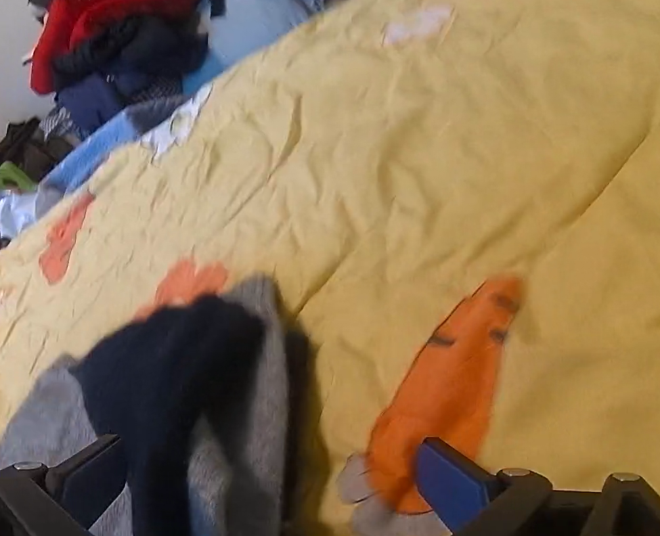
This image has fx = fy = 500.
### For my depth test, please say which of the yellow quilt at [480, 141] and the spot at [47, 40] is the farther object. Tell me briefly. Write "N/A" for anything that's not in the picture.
the spot at [47, 40]

